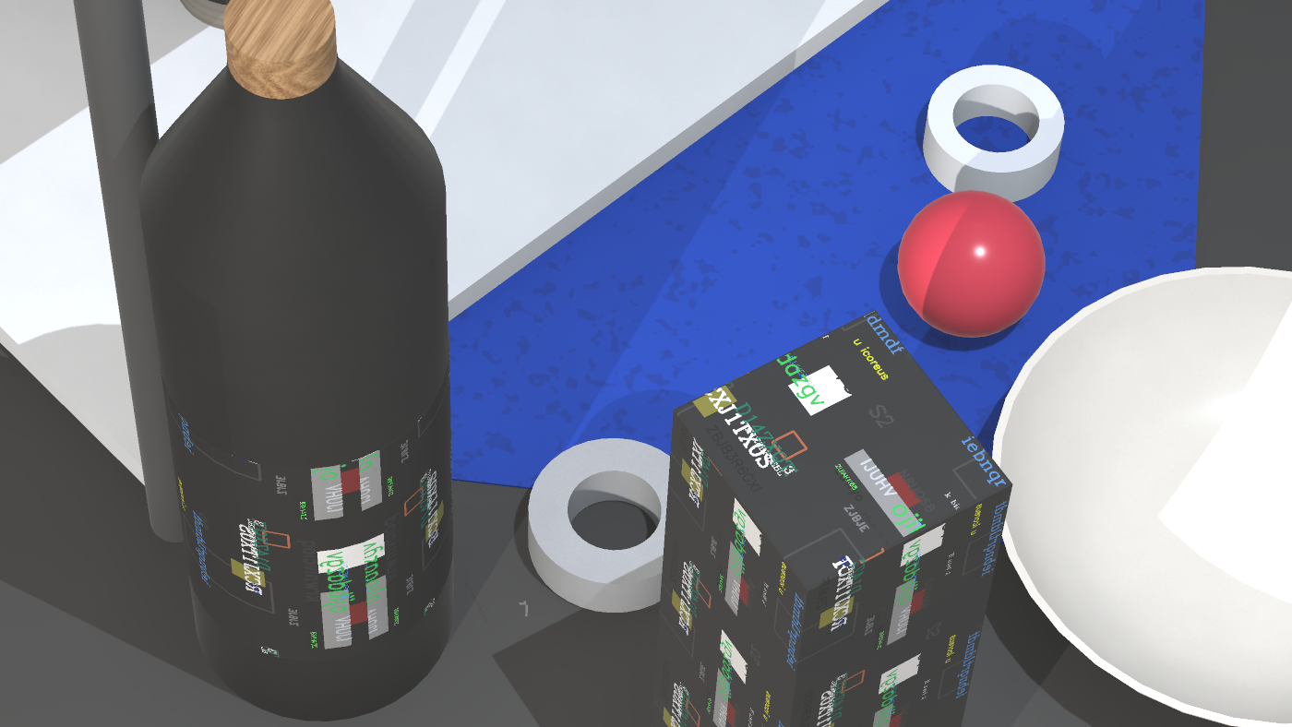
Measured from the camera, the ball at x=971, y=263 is 4.2 feet away.
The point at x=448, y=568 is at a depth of 4.0 feet.
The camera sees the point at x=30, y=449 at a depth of 4.2 feet.
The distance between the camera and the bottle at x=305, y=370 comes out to 3.5 feet.
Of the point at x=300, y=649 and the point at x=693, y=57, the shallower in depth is the point at x=300, y=649.
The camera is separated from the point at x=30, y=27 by 4.5 feet.
